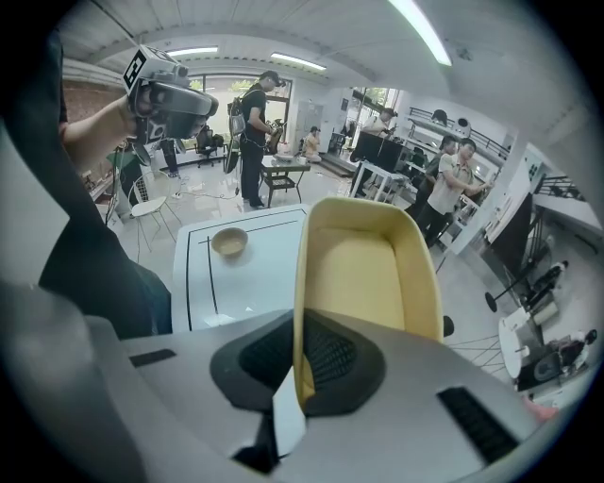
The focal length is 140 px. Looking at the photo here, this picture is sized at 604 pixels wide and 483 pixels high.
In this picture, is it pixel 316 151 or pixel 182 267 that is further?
pixel 316 151

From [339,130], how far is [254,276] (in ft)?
19.666

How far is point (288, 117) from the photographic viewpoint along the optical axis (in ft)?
12.180

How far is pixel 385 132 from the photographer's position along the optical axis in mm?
1826

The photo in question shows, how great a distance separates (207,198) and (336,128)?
16.261ft

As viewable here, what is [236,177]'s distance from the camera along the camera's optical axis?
274.0 cm

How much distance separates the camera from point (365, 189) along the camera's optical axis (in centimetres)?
307.2

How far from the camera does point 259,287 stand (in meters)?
0.373

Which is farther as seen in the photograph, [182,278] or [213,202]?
[213,202]

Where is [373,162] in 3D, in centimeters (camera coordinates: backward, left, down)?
(-208.4, -121.3, -129.2)

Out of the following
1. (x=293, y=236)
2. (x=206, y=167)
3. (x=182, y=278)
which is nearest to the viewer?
(x=182, y=278)

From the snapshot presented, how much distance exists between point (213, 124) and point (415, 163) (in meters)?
5.201

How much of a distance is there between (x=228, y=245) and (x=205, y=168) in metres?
3.909

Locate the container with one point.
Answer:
(370, 269)

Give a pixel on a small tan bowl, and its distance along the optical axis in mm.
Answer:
(228, 242), 450 mm

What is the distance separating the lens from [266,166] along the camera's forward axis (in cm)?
148.7

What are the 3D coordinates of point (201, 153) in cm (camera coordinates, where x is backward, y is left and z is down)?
(-301.8, 267.8, -231.1)

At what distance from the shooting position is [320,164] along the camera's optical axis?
398.0 centimetres

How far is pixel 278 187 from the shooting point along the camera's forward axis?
1.814m
